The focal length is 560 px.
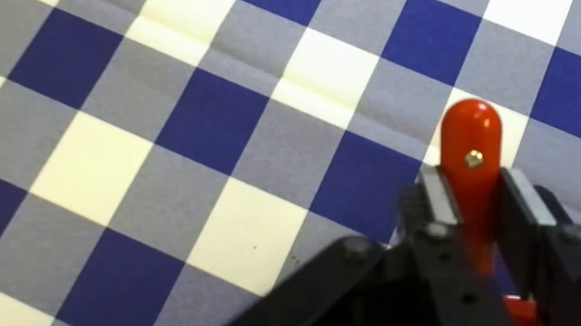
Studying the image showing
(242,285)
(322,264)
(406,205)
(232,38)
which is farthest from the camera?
(232,38)

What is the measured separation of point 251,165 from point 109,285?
0.272 feet

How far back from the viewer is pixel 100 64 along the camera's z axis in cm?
29.8

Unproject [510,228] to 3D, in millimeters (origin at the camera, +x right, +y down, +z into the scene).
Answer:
(57, 17, 141)

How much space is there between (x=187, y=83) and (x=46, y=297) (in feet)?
0.383

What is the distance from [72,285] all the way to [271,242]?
0.295 ft

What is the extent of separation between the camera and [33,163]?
0.941 feet

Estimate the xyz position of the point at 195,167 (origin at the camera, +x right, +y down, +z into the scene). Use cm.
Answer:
(-4.5, 0.2, 27.9)

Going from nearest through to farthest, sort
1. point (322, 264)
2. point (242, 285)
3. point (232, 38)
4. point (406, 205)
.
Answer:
point (322, 264) < point (406, 205) < point (242, 285) < point (232, 38)

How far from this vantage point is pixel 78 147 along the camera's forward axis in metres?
0.287

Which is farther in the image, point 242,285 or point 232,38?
point 232,38

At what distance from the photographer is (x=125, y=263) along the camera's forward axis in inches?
10.63

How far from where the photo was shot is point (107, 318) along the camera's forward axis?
0.265 meters

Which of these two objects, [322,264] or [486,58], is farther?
[486,58]

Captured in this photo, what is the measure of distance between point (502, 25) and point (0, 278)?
272mm

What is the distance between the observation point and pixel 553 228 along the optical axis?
0.123 metres

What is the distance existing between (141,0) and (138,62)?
36 mm

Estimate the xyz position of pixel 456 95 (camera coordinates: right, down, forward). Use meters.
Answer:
(0.084, -0.034, 0.276)

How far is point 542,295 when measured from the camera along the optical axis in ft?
0.397

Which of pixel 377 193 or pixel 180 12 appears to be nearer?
pixel 377 193

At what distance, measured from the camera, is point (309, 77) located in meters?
0.286

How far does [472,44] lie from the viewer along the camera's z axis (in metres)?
0.282

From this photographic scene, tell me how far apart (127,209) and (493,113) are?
184 mm
